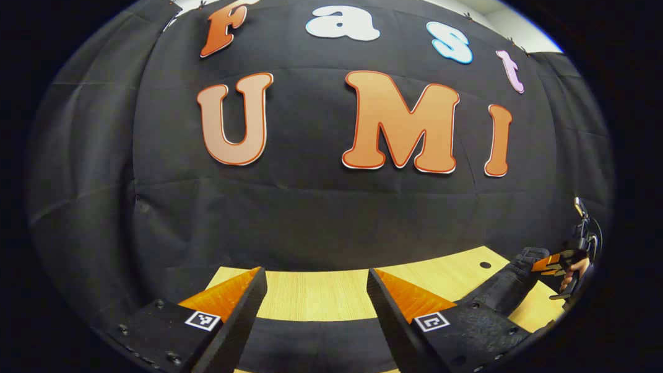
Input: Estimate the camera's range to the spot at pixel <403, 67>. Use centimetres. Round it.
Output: 48cm
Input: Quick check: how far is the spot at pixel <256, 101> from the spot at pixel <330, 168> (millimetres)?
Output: 308mm
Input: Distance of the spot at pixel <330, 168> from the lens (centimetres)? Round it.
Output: 54cm
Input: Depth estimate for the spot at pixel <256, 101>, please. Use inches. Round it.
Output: 19in
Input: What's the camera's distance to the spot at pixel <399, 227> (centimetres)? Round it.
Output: 61cm
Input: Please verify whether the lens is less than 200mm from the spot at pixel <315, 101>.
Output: no
